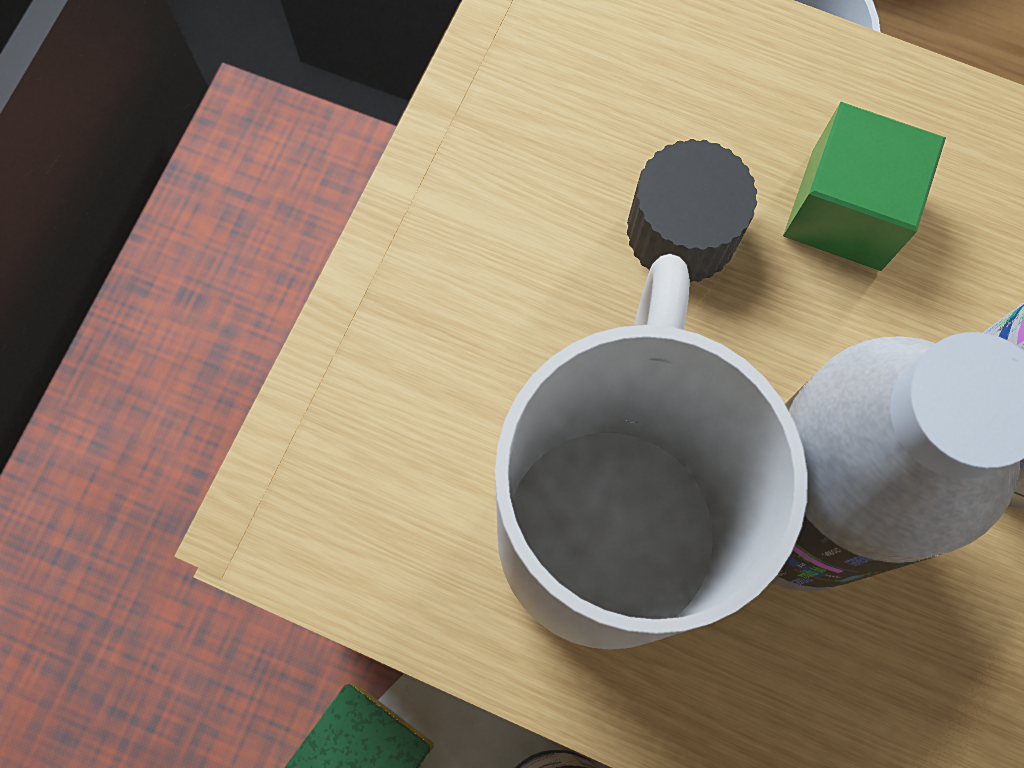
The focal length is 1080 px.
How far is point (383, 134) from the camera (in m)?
0.81
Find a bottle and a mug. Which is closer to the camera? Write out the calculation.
Bottle: at (904, 454), depth ≈ 24.5 cm
Mug: at (646, 480), depth ≈ 36.6 cm
Depths: 24.5 < 36.6
Closer to the camera: bottle
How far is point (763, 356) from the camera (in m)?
0.38
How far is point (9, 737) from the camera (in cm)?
68.9
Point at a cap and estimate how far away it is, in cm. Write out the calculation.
Position in the image: (692, 207)
Edges: (635, 192), (747, 226)
Size in the image = √((747 - 635)² + (226 - 192)²) = 117 px
True size ≈ 3.9 cm
Distance from the camera = focal length · true size / size in the image = 1080 · 3.9 / 117 = 36.0 cm
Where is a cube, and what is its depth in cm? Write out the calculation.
Position in the image: (864, 187)
Edges: (841, 256), (889, 118)
Size in the image = √((889 - 841)² + (256 - 118)²) = 146 px
True size ≈ 5.0 cm
Distance from the camera = focal length · true size / size in the image = 1080 · 5.0 / 146 = 37.0 cm
